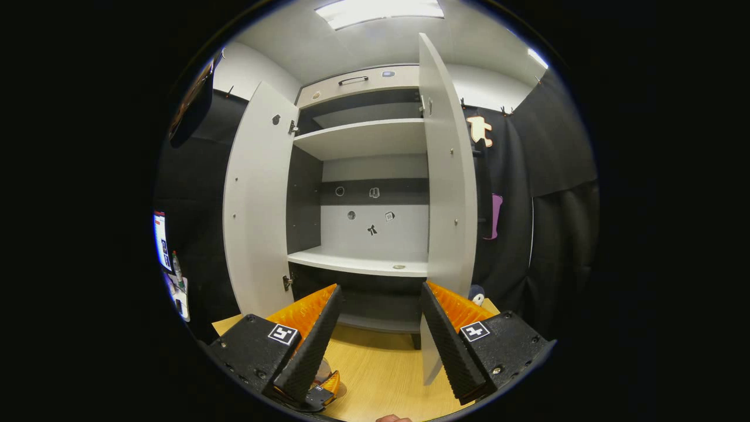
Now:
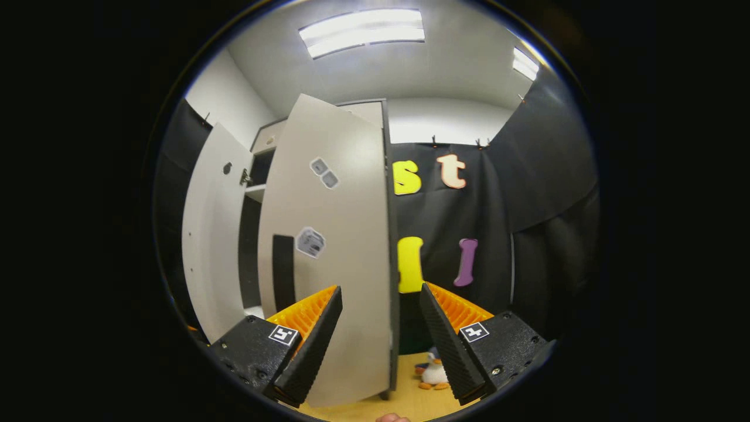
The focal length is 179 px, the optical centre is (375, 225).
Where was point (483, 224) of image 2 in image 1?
[507, 184]
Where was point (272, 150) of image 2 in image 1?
[318, 105]
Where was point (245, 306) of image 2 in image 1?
[289, 252]
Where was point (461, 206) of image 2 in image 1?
[489, 163]
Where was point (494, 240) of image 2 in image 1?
[517, 199]
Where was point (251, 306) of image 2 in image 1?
[298, 251]
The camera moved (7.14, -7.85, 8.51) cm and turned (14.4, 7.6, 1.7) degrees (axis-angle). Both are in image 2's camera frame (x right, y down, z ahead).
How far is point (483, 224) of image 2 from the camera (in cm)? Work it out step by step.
In image 1: (507, 184)
Lens distortion: too large to triangulate
Depth by eye: about 79.4 cm
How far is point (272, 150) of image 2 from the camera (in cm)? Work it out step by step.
In image 1: (318, 105)
Lens distortion: too large to triangulate
Depth by eye: about 54.1 cm
